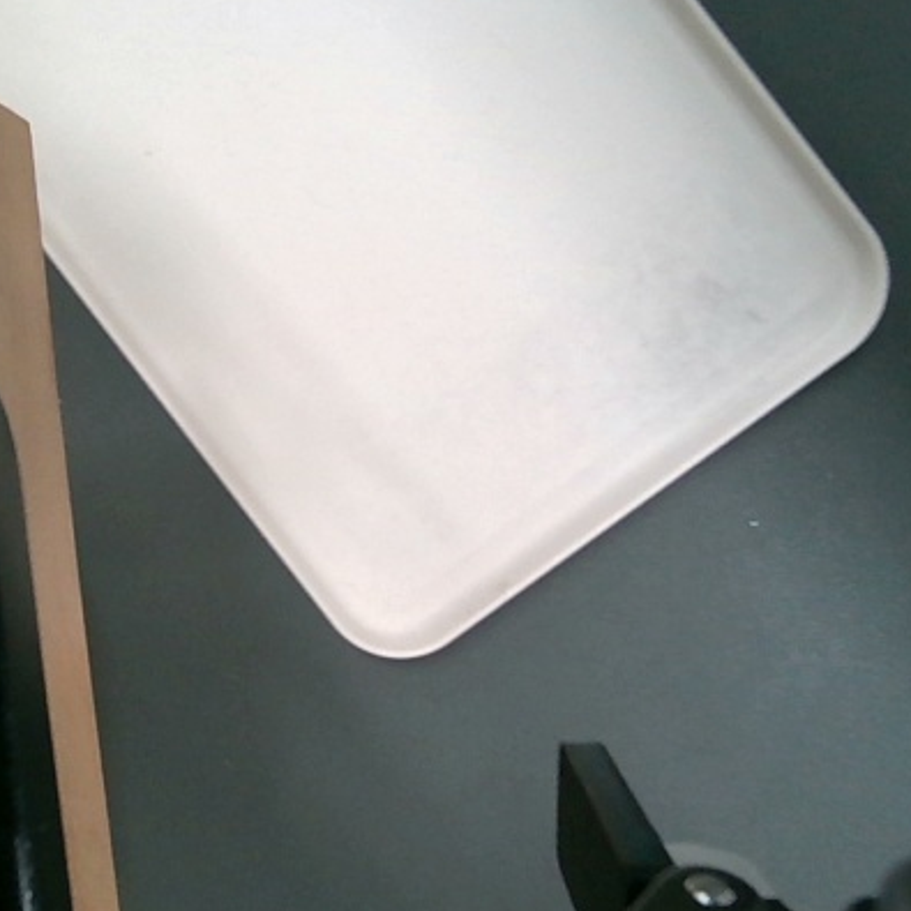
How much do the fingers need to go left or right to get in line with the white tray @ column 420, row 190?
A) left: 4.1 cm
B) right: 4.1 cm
B
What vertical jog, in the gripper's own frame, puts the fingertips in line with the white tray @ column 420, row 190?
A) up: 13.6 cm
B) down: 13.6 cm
A
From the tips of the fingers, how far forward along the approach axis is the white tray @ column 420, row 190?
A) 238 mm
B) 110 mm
A
